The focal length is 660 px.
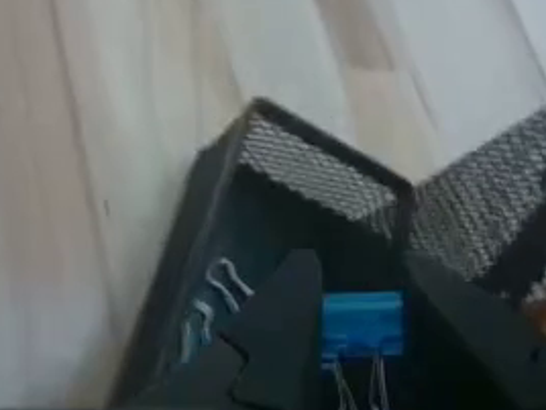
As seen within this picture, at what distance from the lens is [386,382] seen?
0.584ft

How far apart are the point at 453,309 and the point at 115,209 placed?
0.115 metres

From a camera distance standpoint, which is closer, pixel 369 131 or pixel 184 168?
pixel 184 168

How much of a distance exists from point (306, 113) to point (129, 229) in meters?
0.078

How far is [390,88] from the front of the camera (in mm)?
252

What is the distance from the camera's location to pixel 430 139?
253 millimetres

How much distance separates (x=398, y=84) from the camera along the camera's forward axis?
255mm

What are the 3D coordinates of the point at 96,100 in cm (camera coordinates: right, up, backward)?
(-4.9, 2.9, -18.7)

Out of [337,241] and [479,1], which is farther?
[479,1]

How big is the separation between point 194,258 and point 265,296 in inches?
3.07

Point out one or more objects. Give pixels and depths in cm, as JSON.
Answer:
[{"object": "small blue binder clip", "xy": [361, 327], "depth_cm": 9.9}]

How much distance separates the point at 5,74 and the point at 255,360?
0.447 ft

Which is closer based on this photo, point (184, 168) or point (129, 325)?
point (129, 325)

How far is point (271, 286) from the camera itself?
0.303 ft

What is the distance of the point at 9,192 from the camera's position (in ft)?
0.543

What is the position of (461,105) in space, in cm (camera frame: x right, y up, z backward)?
(7.8, 4.2, -27.0)

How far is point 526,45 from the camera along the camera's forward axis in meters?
0.315

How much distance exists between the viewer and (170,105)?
199mm
